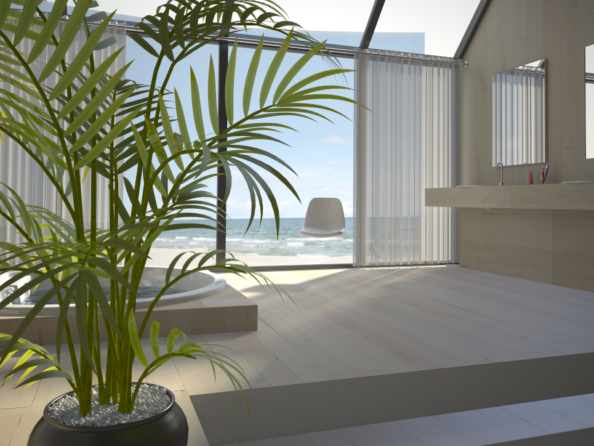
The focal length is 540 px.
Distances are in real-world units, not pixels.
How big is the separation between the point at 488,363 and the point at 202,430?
121cm

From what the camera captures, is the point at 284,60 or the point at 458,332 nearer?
the point at 458,332

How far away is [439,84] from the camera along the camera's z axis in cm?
543

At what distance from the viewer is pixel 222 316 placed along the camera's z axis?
2664 millimetres

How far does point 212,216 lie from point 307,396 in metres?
13.4

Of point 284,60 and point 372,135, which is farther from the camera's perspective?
point 284,60

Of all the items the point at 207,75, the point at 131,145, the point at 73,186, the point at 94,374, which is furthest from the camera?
the point at 207,75

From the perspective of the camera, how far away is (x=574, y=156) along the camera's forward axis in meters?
4.24

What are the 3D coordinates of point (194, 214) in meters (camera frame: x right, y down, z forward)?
(-0.24, -0.02, 1.27)

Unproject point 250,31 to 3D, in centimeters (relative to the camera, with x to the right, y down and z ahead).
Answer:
(-132, -540, 1507)

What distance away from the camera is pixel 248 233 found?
50.2 feet

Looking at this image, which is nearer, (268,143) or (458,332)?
(458,332)

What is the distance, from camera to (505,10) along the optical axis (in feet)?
16.2

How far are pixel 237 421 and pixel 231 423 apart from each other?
2 cm

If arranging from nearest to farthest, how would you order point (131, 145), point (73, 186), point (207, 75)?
1. point (73, 186)
2. point (131, 145)
3. point (207, 75)

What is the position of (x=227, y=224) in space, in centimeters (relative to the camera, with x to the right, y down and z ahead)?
(-193, 4, 1518)

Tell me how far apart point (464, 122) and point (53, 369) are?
513 cm

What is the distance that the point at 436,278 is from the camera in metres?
4.64

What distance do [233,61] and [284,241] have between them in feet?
47.5

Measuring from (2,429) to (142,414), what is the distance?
2.45 ft

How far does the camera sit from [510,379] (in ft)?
7.34

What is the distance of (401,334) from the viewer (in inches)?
105

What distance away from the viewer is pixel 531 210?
451 centimetres
